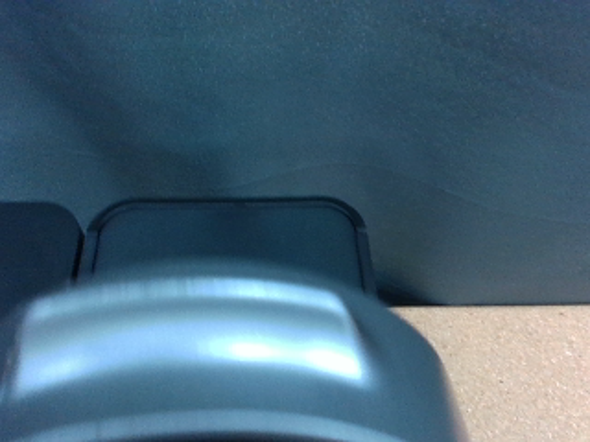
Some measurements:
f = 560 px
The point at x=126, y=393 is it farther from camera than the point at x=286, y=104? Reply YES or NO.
NO

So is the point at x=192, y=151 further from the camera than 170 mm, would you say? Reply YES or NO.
YES

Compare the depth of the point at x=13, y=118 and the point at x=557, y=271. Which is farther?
the point at x=557, y=271

